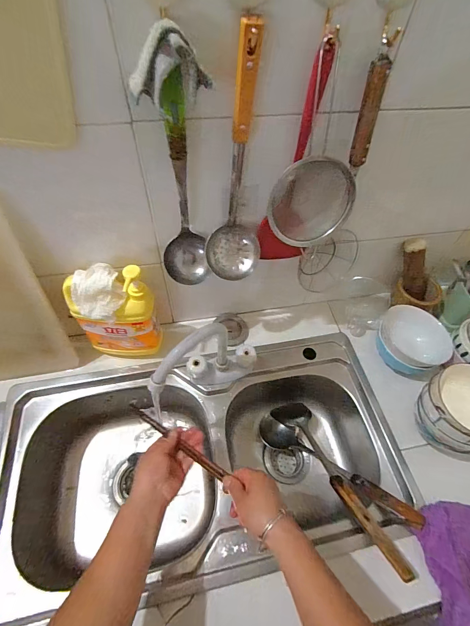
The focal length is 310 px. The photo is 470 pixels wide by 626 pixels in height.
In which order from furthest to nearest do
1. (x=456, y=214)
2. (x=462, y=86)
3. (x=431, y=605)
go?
1. (x=456, y=214)
2. (x=462, y=86)
3. (x=431, y=605)

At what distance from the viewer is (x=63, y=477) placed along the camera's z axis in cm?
66.5

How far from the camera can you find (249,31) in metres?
0.319

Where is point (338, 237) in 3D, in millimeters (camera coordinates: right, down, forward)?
(208, -151, 631)

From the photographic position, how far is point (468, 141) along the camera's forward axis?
625mm

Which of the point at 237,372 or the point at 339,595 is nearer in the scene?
the point at 339,595

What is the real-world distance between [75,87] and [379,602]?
827mm

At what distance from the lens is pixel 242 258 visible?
0.572 m

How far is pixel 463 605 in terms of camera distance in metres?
0.472

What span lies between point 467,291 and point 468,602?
1.880 feet

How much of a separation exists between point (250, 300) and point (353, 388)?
31.4 cm

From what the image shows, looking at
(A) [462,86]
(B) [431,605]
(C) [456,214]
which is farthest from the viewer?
(C) [456,214]

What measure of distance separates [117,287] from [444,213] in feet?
2.342

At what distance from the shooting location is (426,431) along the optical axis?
1.901 ft

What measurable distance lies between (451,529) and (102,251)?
771 mm

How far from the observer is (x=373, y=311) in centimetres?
79.2

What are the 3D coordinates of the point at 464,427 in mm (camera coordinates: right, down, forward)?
(367, 183, 503)

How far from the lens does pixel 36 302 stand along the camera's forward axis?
0.570 meters

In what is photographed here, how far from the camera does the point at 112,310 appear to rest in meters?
0.550

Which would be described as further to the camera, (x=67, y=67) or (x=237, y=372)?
(x=237, y=372)

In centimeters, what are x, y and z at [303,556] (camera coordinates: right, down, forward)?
(7.9, 28.1, 36.2)

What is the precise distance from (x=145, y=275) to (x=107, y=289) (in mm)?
123
